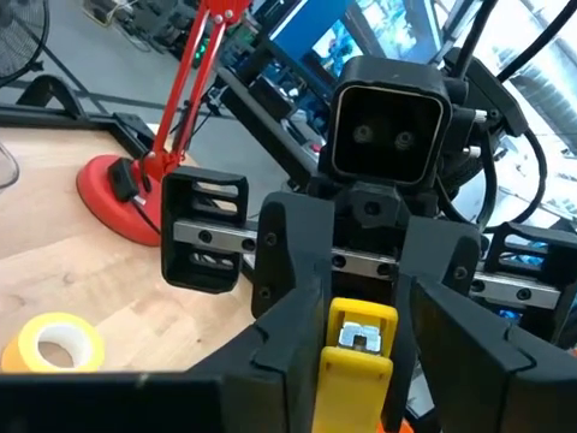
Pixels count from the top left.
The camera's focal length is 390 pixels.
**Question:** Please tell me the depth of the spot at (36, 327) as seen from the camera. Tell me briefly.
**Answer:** Approximately 313mm.

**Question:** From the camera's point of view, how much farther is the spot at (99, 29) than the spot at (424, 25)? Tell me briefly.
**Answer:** Just about 2449mm.

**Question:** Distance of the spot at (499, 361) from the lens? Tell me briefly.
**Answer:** It's roughly 57mm from the lens.

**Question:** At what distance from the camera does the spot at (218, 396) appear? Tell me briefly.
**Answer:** The camera is 36mm from the spot at (218, 396).

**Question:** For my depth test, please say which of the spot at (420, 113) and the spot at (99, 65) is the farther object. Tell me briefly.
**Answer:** I'd go with the spot at (99, 65).

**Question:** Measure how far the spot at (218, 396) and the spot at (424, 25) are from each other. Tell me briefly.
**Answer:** Best guess: 1361mm.

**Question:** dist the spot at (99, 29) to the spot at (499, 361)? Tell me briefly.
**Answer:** roughly 4289mm

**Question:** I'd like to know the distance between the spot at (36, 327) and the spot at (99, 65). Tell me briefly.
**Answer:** Around 3231mm, point to point.

